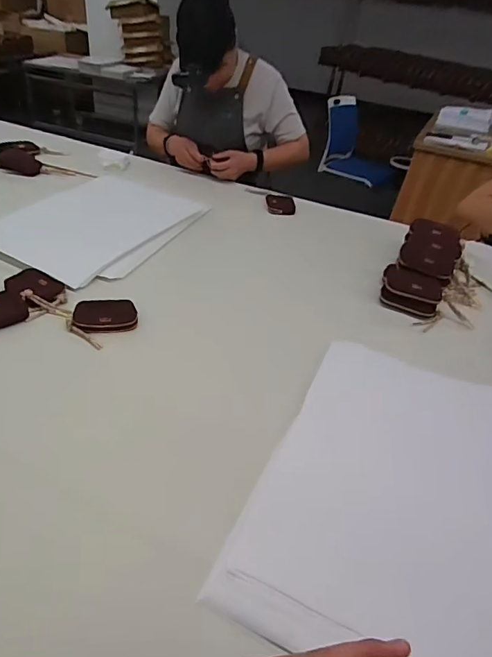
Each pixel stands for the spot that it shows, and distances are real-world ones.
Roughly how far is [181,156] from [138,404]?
109.1cm

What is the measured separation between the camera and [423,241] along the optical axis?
1117mm

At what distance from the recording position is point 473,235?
1.47 meters

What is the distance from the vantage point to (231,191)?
1438 mm

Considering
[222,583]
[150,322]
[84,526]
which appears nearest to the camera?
[222,583]

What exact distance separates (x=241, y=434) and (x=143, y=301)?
343 mm

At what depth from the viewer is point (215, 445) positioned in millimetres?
675

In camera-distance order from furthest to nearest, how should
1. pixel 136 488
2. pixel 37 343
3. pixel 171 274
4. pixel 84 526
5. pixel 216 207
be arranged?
pixel 216 207
pixel 171 274
pixel 37 343
pixel 136 488
pixel 84 526

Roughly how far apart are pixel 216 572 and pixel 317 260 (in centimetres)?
84.5

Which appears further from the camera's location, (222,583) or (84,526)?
(84,526)

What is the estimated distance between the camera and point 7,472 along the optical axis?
0.55m

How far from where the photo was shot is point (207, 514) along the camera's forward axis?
629 mm

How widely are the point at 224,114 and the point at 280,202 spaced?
1.159ft

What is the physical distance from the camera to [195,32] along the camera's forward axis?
1419 millimetres

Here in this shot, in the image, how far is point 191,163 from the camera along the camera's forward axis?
4.973 feet

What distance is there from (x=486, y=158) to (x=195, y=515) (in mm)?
2576

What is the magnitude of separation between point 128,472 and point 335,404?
34.2cm

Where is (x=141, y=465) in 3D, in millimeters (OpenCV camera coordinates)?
(-167, 218, 639)

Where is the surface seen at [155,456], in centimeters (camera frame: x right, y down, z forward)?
(-14.6, 20.5, 65.2)

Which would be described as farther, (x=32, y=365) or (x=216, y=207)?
(x=216, y=207)

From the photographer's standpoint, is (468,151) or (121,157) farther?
(468,151)

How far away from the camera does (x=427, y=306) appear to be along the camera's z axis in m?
0.98

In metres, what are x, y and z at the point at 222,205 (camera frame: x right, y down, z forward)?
(-0.079, -0.342, 1.320)
